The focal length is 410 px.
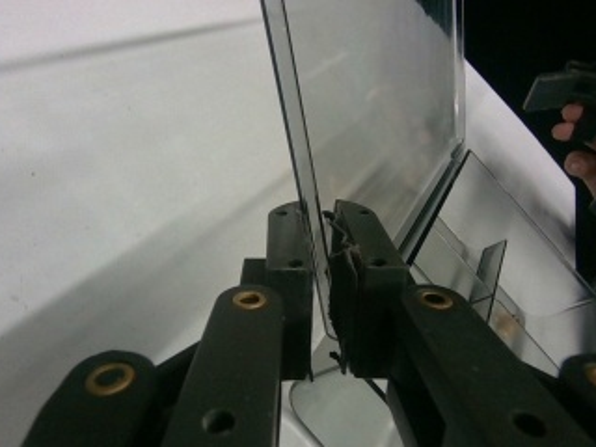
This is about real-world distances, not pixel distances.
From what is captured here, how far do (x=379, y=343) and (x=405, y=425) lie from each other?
0.052 ft

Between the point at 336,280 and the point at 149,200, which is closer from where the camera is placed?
the point at 336,280

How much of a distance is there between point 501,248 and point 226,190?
17.8 centimetres

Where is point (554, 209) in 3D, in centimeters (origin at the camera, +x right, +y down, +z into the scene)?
(26.2, -1.4, 42.5)

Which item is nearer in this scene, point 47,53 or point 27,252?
point 27,252

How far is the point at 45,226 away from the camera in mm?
128

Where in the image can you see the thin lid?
[379, 103]

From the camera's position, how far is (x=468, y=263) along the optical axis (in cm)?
26.6

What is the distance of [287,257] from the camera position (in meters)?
0.085

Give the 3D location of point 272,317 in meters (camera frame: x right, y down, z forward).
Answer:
(-0.004, 0.016, 0.068)

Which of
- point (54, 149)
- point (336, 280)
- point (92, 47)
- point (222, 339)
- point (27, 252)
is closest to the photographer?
point (222, 339)

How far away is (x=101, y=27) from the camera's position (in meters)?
0.185

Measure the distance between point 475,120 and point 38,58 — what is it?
39.1 centimetres

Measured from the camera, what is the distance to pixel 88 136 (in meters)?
0.153

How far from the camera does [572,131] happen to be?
0.323m

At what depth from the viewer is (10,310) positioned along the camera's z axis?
0.364 feet

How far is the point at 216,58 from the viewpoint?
22.4 centimetres

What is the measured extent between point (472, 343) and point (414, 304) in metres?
0.012
